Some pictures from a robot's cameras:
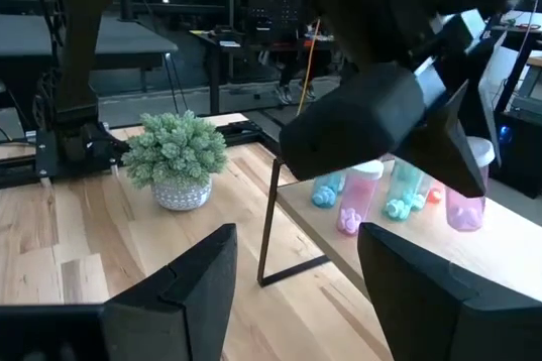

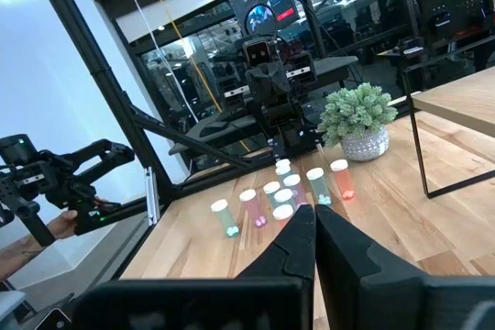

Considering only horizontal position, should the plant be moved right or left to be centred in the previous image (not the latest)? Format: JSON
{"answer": "right"}
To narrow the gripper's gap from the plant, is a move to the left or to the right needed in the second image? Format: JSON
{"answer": "right"}
